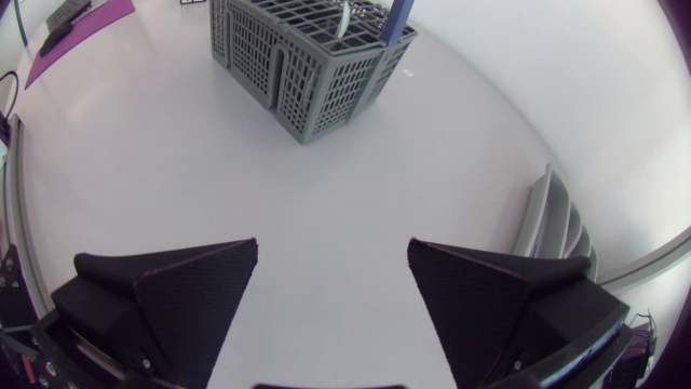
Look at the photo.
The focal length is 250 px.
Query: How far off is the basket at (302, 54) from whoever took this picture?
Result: Close to 0.18 metres.
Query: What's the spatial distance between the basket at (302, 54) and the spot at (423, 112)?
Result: My estimate is 0.24 metres.
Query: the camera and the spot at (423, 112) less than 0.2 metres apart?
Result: no
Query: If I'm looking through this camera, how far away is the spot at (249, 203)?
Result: Somewhere near 0.22 metres.
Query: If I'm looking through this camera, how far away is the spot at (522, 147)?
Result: Around 0.42 metres.
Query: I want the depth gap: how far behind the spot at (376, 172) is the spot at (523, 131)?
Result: That's about 0.19 metres.
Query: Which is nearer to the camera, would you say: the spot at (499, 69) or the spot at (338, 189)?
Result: Going with the spot at (338, 189).
